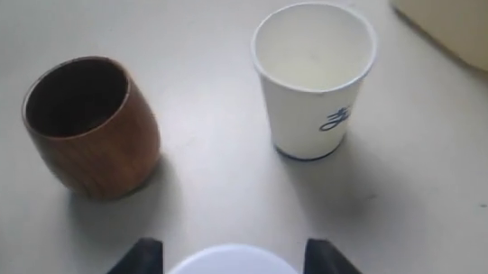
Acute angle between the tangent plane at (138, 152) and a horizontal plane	88°
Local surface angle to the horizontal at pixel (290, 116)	82°
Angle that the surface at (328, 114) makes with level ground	80°
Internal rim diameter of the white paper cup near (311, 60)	0.07 metres
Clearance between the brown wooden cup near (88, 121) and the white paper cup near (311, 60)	0.07 metres
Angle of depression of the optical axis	53°
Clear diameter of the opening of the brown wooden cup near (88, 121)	0.06 metres
